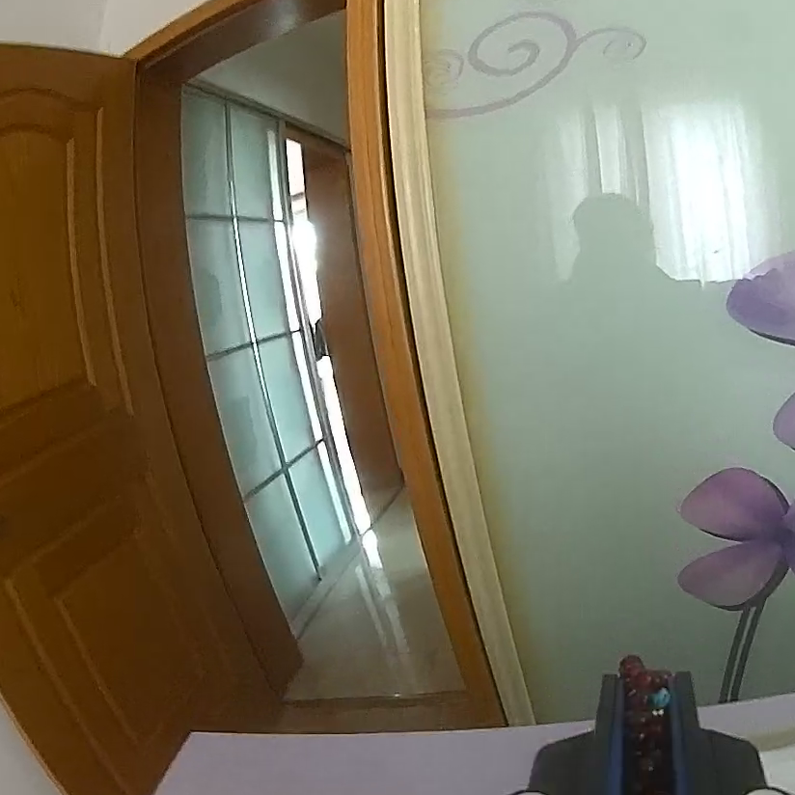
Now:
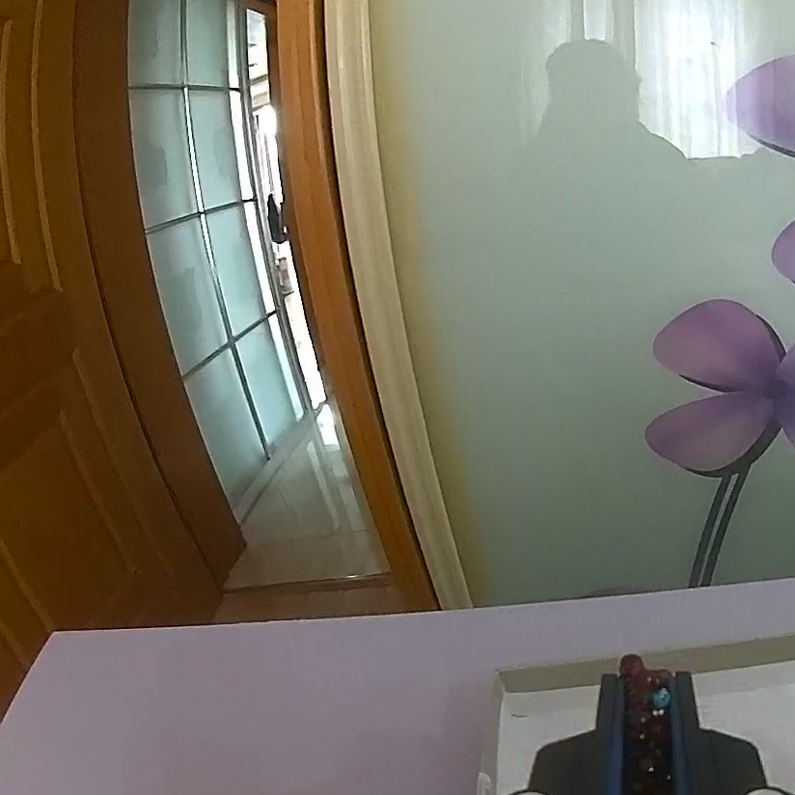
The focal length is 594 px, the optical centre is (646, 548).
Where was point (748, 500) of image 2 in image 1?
[765, 627]
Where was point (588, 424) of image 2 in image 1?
[631, 572]
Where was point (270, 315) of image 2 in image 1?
[318, 442]
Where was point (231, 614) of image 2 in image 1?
[294, 723]
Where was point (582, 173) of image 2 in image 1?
[618, 370]
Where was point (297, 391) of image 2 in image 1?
[345, 516]
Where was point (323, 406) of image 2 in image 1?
[369, 531]
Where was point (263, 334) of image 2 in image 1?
[313, 461]
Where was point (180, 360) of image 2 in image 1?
[240, 483]
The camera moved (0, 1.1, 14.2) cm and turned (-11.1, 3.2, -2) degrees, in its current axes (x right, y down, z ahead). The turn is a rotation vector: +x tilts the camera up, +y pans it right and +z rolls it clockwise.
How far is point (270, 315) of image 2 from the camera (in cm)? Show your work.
Same point in image 1: (318, 442)
Lens distortion: too large to triangulate
Depth by eye ≈ 197.7 cm
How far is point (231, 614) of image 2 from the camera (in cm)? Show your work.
Same point in image 1: (294, 723)
Lens distortion: too large to triangulate
Depth by eye ≈ 138.8 cm
